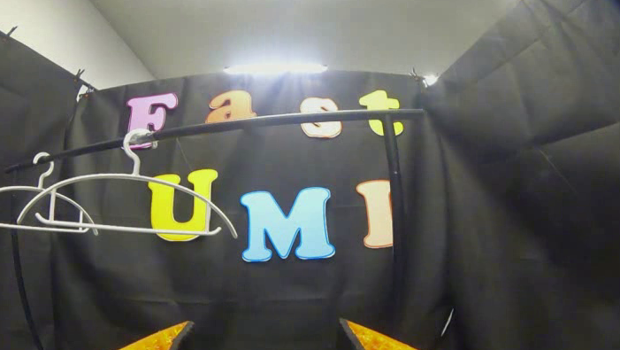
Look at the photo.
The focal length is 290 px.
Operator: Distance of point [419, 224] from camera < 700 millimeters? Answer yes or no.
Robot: No.
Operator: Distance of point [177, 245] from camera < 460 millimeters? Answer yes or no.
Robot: No.
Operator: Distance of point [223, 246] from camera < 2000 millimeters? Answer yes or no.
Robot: Yes.
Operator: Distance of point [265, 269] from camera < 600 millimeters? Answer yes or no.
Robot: No.
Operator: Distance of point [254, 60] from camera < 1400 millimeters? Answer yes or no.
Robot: No.
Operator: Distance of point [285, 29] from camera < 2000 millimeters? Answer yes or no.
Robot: No.
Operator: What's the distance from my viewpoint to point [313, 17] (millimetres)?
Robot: Depth: 2305 millimeters.
